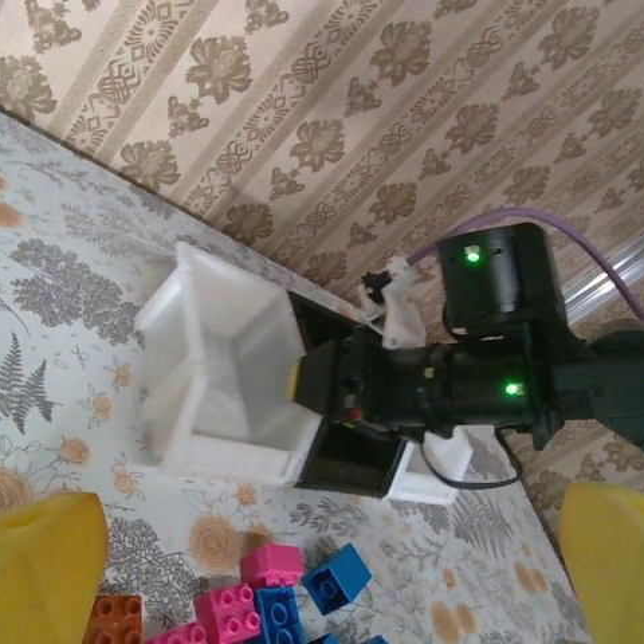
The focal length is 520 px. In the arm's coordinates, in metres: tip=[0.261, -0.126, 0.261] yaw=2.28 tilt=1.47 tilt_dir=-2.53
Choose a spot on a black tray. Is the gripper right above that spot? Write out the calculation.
Black tray: pixel (352, 462)
Going straight down, the gripper lands: below the picture
Gap right in the picture ≈ 0.175 m
Gap up in the picture ≈ 0.221 m
Picture right, in the arm's axes = (cos(yaw), sin(yaw)) = (cos(2.28), sin(2.28)) = (-0.651, 0.759)
Picture up, in the arm's axes = (-sin(yaw), cos(yaw)) = (-0.759, -0.651)
Move = gap right * picture right + gap up * picture up = 0.175 * (-0.651, 0.759) + 0.221 * (-0.759, -0.651) = (-0.282, -0.011) m
New position = tip + move = (0.261, -0.126) + (-0.282, -0.011) = (-0.021, -0.137) m
Length of the move = sqrt((-0.282)^2 + (-0.011)^2) = 0.282 m
Lined up (within 0.02 m)? 0.282 >= 0.02, so no
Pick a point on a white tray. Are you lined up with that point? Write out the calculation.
White tray: pixel (224, 389)
Going straight down, the gripper lands: below the picture
Gap right in the picture ≈ 0.089 m
Gap up in the picture ≈ 0.302 m
Picture right, in the arm's axes = (cos(yaw), sin(yaw)) = (cos(2.28), sin(2.28)) = (-0.651, 0.759)
Picture up, in the arm's axes = (-sin(yaw), cos(yaw)) = (-0.759, -0.651)
Move = gap right * picture right + gap up * picture up = 0.089 * (-0.651, 0.759) + 0.302 * (-0.759, -0.651) = (-0.287, -0.129) m
New position = tip + move = (0.261, -0.126) + (-0.287, -0.129) = (-0.026, -0.255) m
Length of the move = sqrt((-0.287)^2 + (-0.129)^2) = 0.315 m
Lined up (within 0.02 m)? 0.315 >= 0.02, so no
